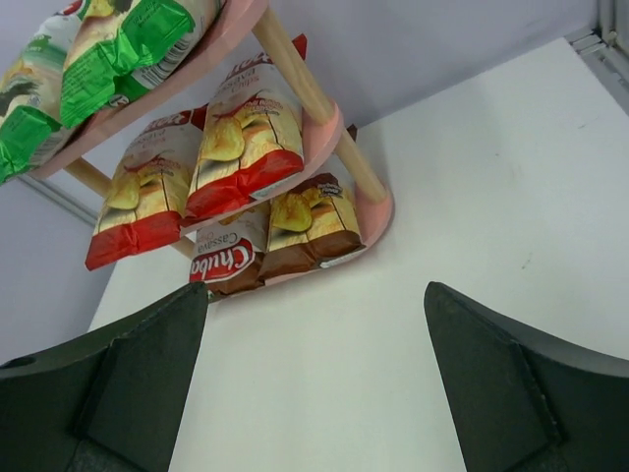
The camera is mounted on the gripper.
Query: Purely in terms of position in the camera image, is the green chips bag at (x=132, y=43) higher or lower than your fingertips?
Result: Higher
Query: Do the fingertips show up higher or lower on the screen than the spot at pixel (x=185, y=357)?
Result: Higher
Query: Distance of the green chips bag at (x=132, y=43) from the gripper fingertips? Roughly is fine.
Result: Approx. 29cm
